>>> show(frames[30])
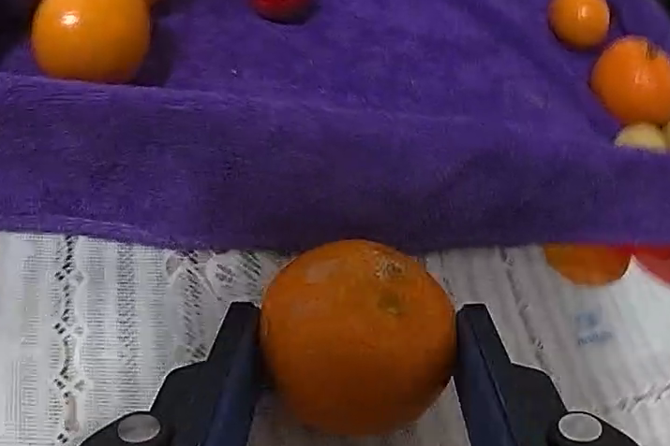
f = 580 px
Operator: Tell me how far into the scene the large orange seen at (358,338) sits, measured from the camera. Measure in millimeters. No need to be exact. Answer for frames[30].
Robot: 104 mm
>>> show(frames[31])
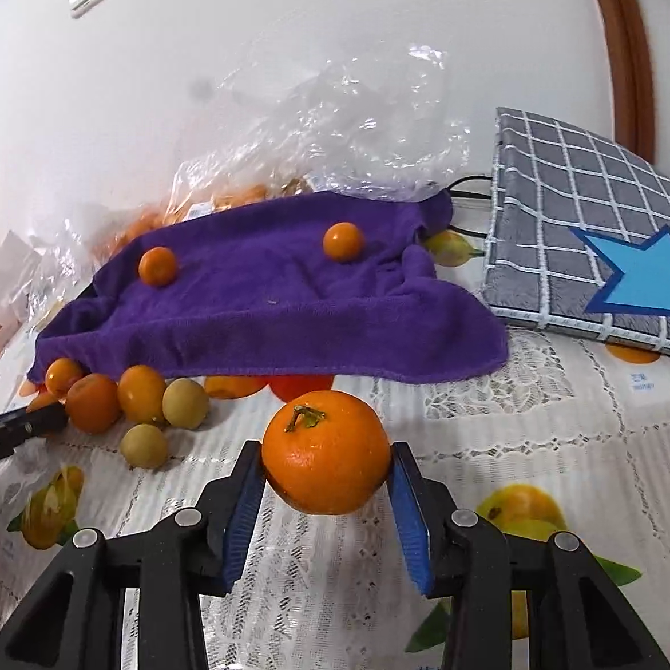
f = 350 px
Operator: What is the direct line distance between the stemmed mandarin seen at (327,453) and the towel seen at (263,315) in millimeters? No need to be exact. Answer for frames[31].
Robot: 106 mm
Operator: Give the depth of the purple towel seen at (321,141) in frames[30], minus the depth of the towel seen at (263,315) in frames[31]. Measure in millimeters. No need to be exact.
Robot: -54 mm
